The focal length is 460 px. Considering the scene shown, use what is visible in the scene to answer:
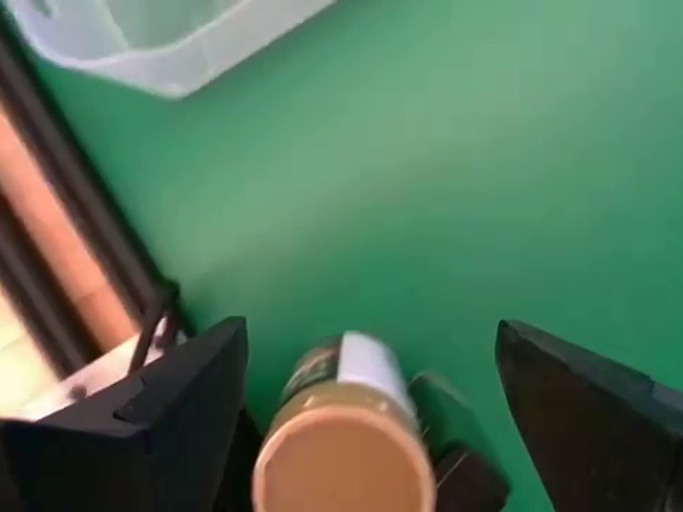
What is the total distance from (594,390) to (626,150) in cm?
21.7

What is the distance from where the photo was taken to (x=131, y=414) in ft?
0.199

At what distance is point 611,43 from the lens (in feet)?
0.793

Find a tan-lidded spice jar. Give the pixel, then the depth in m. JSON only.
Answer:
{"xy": [343, 452], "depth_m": 0.142}

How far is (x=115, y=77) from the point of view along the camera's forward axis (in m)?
0.206

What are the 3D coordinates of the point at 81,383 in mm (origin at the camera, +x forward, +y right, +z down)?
(232, -136, 67)

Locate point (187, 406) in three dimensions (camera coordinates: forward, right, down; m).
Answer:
(0.070, -0.024, 0.023)

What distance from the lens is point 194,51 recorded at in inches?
8.39

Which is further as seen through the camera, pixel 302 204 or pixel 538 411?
pixel 302 204

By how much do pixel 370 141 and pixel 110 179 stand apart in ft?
0.479

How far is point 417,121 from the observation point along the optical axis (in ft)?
0.809

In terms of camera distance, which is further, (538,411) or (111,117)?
(111,117)

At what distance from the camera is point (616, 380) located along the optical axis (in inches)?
2.95

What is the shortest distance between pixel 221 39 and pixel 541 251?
19.5cm

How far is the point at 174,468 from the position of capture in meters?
0.067

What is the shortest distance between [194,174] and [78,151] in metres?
0.063

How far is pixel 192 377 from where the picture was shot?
0.072m

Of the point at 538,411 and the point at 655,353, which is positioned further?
the point at 655,353
